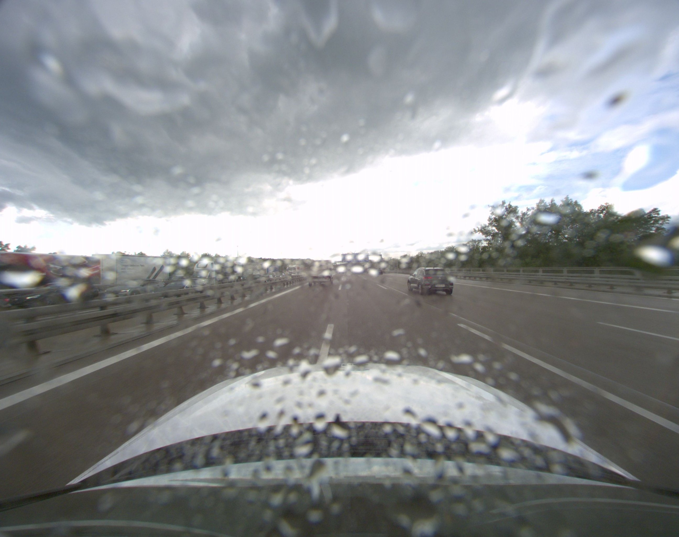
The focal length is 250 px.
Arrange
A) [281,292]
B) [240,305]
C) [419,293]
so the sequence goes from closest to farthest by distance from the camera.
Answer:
[240,305] → [419,293] → [281,292]

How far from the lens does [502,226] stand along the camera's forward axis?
3975cm

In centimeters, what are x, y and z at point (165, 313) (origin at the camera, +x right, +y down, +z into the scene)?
(-591, 153, 842)

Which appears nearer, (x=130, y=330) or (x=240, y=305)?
(x=130, y=330)

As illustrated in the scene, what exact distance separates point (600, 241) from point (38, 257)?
2395 inches

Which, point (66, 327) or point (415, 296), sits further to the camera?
point (415, 296)

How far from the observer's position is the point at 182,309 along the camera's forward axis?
28.2 feet

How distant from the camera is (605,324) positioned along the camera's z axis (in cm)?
640

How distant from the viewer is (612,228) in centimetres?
3478

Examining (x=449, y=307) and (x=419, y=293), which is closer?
(x=449, y=307)

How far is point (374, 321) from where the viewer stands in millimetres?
7323

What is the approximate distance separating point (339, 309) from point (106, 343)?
6.30m

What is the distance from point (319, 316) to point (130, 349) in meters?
4.63

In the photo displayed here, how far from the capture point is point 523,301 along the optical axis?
35.4 feet

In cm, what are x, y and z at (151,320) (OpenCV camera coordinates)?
(-548, 149, 721)

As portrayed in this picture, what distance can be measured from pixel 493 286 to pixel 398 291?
308 inches

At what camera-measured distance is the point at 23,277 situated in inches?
725

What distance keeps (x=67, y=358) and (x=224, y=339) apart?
2.46 m

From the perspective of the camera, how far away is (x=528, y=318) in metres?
7.42

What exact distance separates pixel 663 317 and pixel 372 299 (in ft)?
30.5

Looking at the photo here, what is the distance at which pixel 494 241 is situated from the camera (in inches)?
1825

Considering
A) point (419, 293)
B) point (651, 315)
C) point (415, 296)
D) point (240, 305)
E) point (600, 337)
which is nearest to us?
point (600, 337)

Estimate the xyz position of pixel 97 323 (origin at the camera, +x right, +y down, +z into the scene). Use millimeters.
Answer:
(-5225, 1170, 5381)
